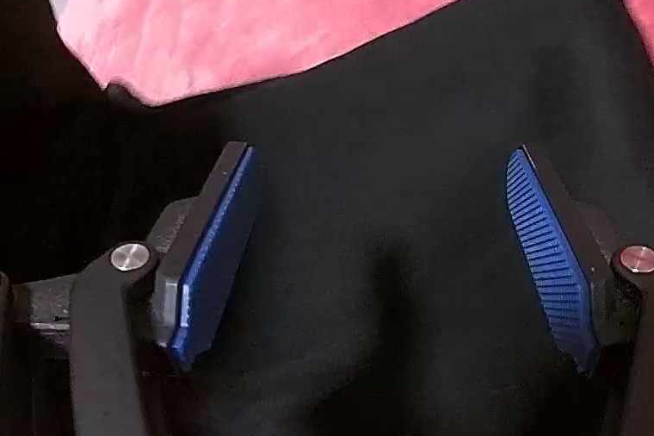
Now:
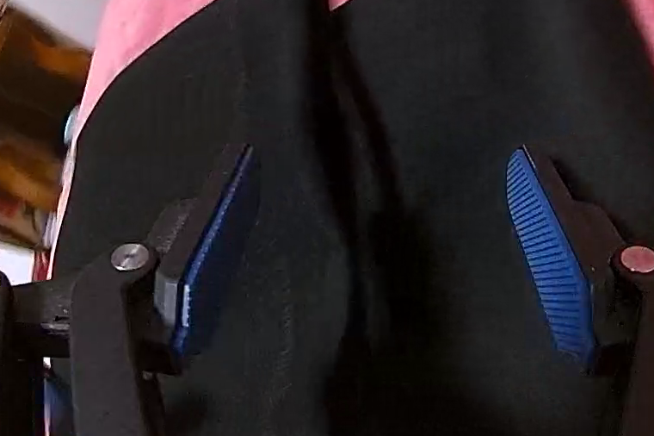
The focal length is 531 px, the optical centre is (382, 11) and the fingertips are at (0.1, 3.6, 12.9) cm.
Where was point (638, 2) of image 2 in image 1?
out of view
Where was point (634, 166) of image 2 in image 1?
[647, 220]
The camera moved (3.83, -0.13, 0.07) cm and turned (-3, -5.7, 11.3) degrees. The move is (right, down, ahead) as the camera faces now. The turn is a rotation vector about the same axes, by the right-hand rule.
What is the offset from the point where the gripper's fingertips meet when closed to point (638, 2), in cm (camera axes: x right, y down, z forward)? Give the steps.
Match in image 1: out of view, so can't triangulate
Depth ≈ 17.4 cm
Right of the camera ≈ 9.1 cm
Down from the camera ≈ -0.3 cm
From the fingertips = (right, down, depth) − fingertips = (9.1, -0.3, 17.4) − (0.1, 3.6, 12.9) = (9.0, -3.9, 4.5) cm
Between the fingers? no
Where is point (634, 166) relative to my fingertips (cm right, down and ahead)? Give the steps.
Match in image 1: (647, 220)
Lens distortion: too large to triangulate
Depth ≈ 11.2 cm
Right of the camera ≈ 6.0 cm
Down from the camera ≈ 3.7 cm
From the fingertips = (right, down, depth) − fingertips = (6.0, 3.7, 11.2) − (0.1, 3.6, 12.9) = (5.9, 0.1, -1.7) cm
Between the fingers? no
